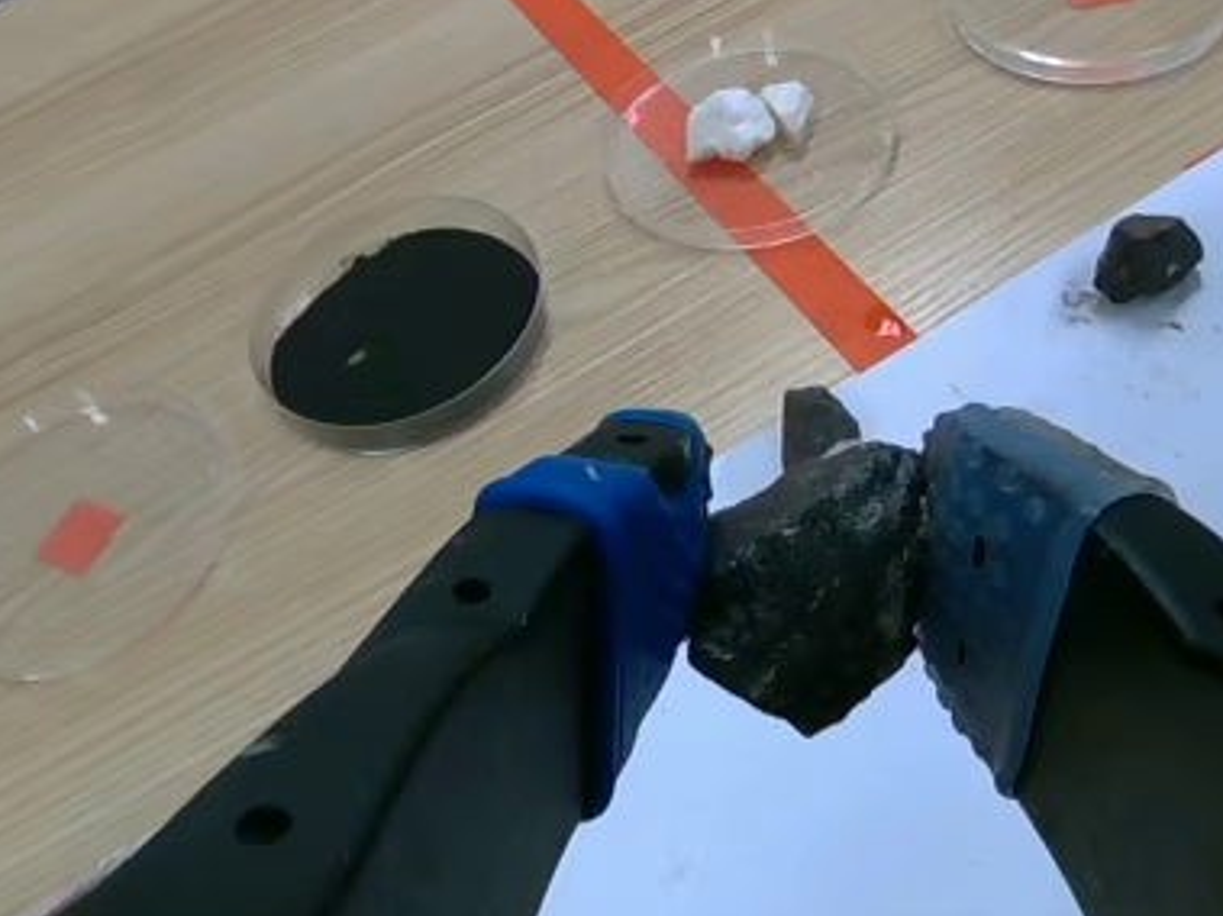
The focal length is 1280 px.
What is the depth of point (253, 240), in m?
0.422
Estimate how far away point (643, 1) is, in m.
0.456
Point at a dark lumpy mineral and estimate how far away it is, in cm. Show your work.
Location: (1150, 253)
Edge pixels: (1098, 258), (1202, 258)
Span in pixels = 1202 - 1098 = 104 px
Real span ≈ 2.8 cm
Depth = focal length × real span / span in pixels = 1280 × 2.8 / 104 = 34.5 cm
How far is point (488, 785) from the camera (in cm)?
9.7
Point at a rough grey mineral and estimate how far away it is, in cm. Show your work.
Location: (811, 591)
Edge pixels: (786, 720), (837, 451)
Span in pixels = √((837 - 786)² + (720 - 451)²) = 274 px
Real span ≈ 3.1 cm
Depth = focal length × real span / span in pixels = 1280 × 3.1 / 274 = 14.5 cm
